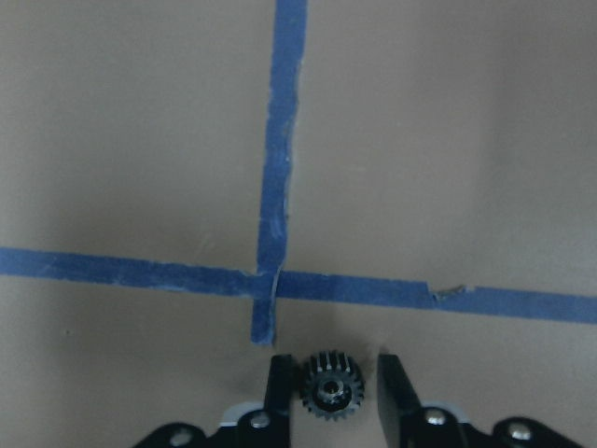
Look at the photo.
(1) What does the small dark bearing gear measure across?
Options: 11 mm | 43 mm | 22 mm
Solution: 22 mm
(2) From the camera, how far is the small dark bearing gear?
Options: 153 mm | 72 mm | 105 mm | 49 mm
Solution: 153 mm
